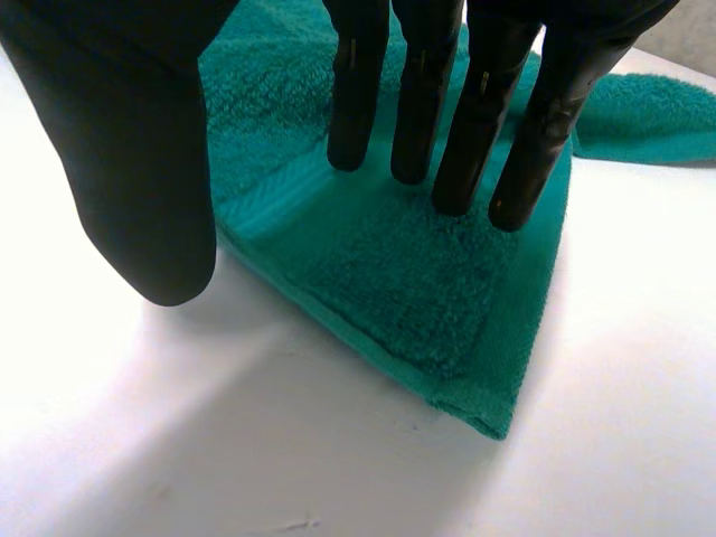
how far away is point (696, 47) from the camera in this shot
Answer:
548 mm
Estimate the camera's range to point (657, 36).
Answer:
565 mm
